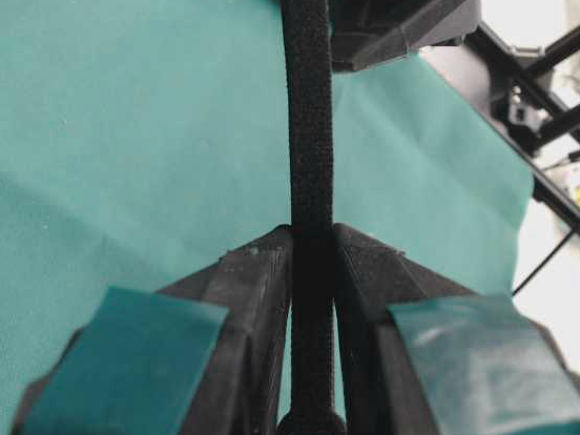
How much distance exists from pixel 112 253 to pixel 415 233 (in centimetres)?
26.8

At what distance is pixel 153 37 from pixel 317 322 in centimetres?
34.9

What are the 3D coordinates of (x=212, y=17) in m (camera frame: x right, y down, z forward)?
(-0.058, -0.150, 0.502)

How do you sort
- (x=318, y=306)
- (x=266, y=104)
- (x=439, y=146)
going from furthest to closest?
(x=439, y=146) > (x=266, y=104) > (x=318, y=306)

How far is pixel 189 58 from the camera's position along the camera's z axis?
0.46 metres

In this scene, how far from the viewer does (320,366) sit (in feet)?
0.49

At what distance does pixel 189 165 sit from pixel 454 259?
0.830 feet

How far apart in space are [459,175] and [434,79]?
12.0 centimetres

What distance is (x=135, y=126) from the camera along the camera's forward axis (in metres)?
0.40

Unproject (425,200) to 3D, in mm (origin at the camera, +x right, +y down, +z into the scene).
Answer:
(115, -15, 572)

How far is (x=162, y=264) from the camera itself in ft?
1.22

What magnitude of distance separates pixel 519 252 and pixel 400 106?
18.2 centimetres

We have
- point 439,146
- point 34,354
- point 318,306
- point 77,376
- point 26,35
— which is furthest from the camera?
point 439,146

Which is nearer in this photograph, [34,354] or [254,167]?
[34,354]

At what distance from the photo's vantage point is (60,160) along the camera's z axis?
0.36m

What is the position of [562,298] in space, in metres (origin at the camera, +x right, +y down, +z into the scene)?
(0.271, 0.081, 0.663)

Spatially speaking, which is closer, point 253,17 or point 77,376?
point 77,376

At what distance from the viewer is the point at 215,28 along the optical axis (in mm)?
498

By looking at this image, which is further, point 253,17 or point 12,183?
point 253,17

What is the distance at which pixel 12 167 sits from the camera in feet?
1.11

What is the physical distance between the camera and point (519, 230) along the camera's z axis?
2.178 ft

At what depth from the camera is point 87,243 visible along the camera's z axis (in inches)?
13.70

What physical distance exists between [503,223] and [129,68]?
0.39 meters
